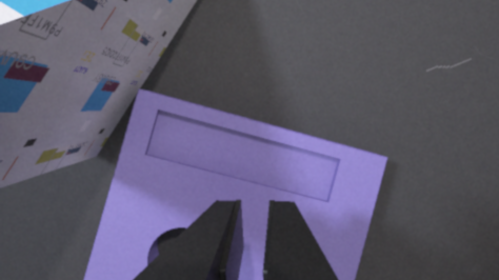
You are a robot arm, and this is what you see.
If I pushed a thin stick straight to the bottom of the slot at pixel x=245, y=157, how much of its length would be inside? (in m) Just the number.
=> 0.004
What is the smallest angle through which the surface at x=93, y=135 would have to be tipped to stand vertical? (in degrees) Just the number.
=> 0
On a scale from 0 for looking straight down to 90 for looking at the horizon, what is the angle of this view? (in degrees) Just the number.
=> 5
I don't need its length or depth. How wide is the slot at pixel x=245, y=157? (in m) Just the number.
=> 0.020
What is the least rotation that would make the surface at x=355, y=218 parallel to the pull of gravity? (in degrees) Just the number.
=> 90
